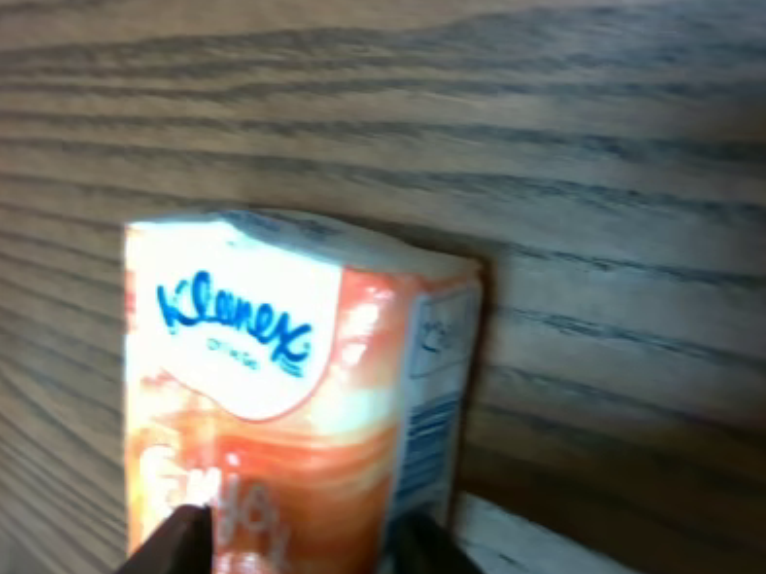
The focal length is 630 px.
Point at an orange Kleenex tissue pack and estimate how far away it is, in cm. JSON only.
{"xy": [304, 322], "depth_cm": 8.1}
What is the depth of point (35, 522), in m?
0.180
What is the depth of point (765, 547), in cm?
8.4
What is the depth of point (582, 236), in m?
0.091
